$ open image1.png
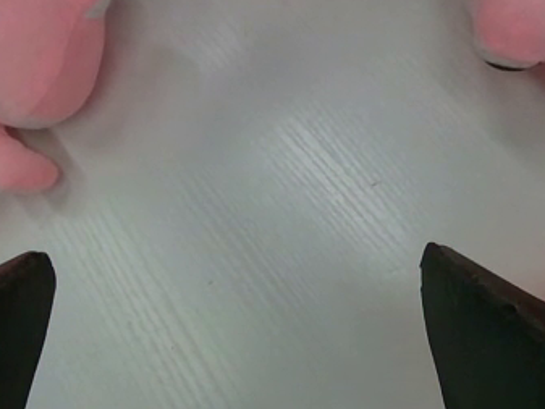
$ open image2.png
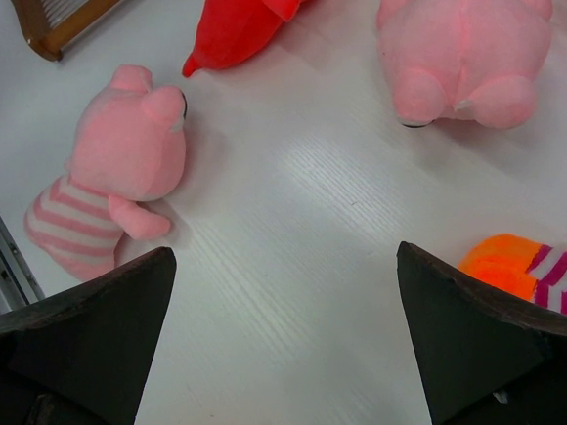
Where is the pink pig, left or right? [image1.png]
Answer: Left.
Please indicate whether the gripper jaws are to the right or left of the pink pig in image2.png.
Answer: Left.
